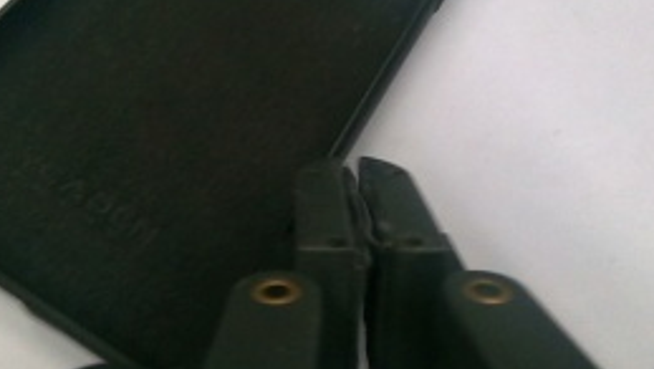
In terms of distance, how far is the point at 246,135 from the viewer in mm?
120

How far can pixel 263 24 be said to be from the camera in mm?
131

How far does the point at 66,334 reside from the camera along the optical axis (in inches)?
3.93

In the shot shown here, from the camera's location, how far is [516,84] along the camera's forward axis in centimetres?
13.6

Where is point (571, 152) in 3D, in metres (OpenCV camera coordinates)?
(0.057, -0.007, 0.131)

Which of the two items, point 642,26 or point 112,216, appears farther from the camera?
point 642,26

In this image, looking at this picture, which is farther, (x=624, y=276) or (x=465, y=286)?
(x=624, y=276)

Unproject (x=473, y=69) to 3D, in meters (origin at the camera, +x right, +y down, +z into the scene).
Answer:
(0.036, -0.028, 0.136)

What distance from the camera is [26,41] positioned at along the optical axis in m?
0.119

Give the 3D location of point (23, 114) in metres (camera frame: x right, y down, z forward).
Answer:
(-0.065, -0.015, 0.113)

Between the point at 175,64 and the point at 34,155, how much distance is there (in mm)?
36

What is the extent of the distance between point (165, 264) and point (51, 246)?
0.022 m

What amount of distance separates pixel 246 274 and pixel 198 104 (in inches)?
1.61

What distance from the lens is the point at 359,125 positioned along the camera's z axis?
12.5cm

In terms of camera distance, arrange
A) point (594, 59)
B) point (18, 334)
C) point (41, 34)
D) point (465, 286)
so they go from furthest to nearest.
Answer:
point (594, 59) → point (41, 34) → point (18, 334) → point (465, 286)

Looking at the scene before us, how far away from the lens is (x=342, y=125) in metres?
0.124

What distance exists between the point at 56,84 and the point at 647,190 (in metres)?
0.136

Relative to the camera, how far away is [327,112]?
125 millimetres

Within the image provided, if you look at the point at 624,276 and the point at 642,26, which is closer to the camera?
the point at 624,276

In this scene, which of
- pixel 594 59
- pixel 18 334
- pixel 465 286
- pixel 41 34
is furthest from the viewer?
pixel 594 59

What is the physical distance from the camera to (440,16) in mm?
141

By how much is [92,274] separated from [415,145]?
0.242 ft

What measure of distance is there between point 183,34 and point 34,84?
0.114 ft
